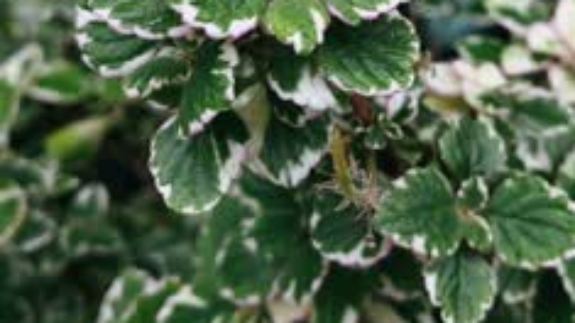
line length the green leaf located at (285, 243) to the point at (116, 321) (millimeters) = 75
depth at the green leaf located at (285, 243) (millimeters) = 417
the point at (152, 23) depth estimate (millimeters) = 353
camera depth of the point at (529, 138) (millimeters) = 442
the point at (490, 162) depth (millimeters) = 398
the point at (116, 321) depth estimate (millimeters) = 457
